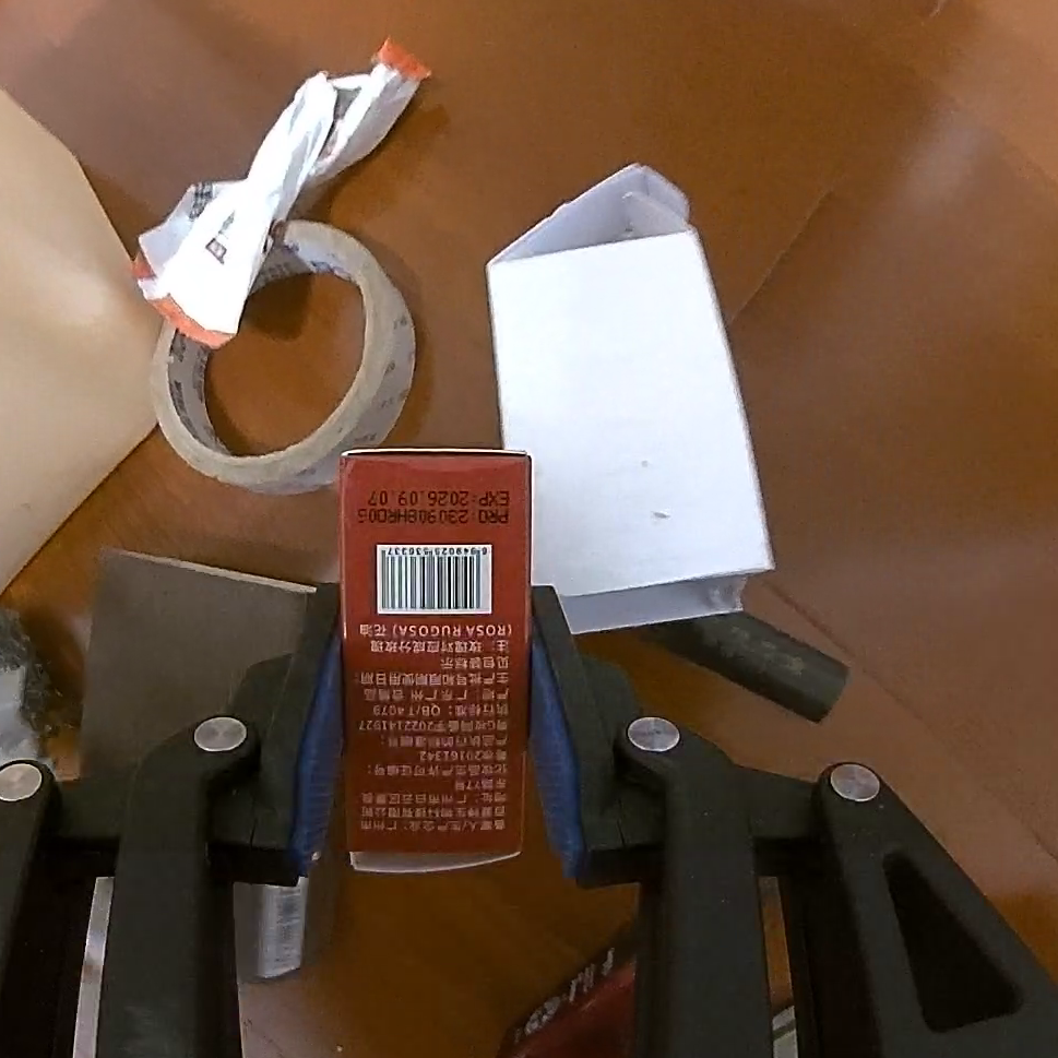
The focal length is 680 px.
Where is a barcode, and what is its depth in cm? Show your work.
Pixel: (425, 579)
Opposite edges: (378, 579), (491, 579)
Size in the image = 491 - 378 = 113 px
Actual size ~ 1.8 cm
Distance from the camera = focal length * actual size / size in the image = 680 * 1.8 / 113 = 10.8 cm
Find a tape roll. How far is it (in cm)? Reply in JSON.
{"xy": [309, 249], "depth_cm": 23.9}
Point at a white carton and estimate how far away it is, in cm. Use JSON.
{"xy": [613, 357], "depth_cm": 15.6}
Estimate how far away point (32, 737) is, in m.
0.233
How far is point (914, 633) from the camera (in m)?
0.170
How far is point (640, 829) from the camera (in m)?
0.066
